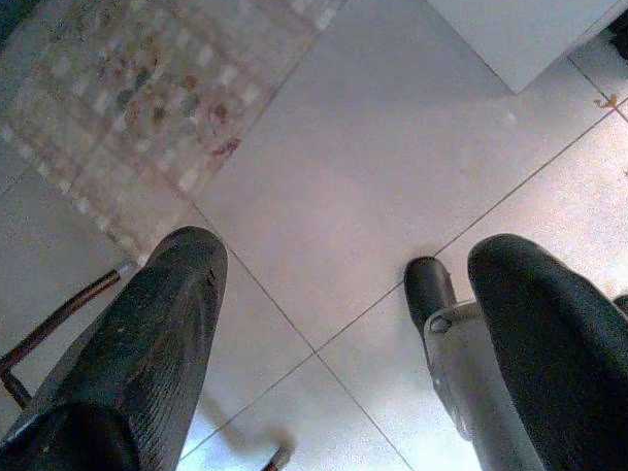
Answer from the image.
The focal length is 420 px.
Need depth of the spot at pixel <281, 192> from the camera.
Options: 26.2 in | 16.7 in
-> 26.2 in
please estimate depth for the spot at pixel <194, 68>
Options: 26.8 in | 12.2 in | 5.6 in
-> 26.8 in
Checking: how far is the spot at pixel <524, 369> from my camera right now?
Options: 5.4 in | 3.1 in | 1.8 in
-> 3.1 in
